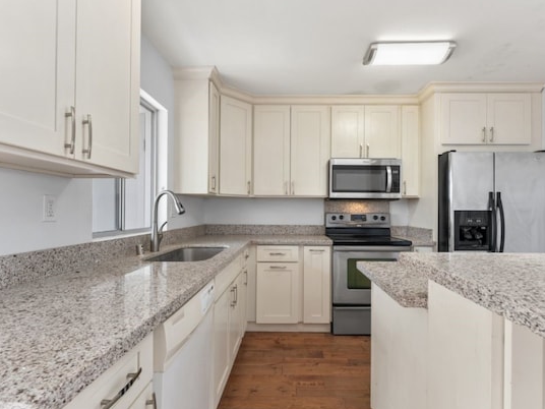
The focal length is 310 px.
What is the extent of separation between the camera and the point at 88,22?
42.4 inches

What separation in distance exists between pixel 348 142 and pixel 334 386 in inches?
88.7

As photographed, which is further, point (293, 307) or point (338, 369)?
point (293, 307)

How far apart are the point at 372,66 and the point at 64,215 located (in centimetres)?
238

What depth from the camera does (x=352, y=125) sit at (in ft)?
10.6

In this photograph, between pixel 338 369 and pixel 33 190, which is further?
pixel 338 369

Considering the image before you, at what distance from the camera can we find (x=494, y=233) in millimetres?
2464

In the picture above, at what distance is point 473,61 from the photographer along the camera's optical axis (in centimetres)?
240

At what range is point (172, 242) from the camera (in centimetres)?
256

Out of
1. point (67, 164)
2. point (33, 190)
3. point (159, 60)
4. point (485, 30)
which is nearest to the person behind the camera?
point (67, 164)

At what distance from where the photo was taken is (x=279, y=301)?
9.77 ft

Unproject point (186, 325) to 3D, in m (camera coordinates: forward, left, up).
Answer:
(1.10, 0.30, -0.43)

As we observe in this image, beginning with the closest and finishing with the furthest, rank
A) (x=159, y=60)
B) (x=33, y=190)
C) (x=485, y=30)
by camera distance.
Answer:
1. (x=33, y=190)
2. (x=485, y=30)
3. (x=159, y=60)

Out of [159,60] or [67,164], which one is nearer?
[67,164]

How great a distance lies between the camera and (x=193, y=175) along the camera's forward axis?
2716 millimetres

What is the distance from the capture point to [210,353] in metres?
1.60

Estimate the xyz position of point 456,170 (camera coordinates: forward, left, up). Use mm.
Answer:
(2548, -1568, 289)

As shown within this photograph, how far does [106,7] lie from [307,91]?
2.20 metres

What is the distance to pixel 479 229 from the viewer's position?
253 cm

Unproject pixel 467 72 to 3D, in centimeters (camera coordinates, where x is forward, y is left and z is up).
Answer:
(260, -169, 114)

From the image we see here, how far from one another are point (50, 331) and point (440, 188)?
2.91m

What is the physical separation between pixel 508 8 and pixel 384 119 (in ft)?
4.89

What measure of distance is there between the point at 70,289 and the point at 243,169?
2.24m
